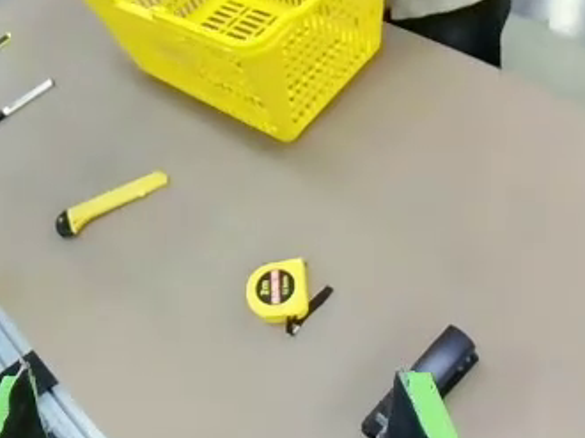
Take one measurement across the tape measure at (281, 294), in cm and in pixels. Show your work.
True size ≈ 6.3 cm
Edge pixels: (260, 316), (306, 270)
Apparent size = √((306 - 260)² + (316 - 270)²) = 65 px
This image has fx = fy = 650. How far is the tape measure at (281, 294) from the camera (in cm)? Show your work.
Depth = focal length · true size / apparent size = 650 · 6.3 / 65 = 63.0 cm
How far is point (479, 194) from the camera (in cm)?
62.0
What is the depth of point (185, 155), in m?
0.773
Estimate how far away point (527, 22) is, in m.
1.953
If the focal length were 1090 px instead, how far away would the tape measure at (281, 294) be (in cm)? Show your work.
Depth = focal length · true size / apparent size = 1090 · 6.3 / 65 = 105.6 cm
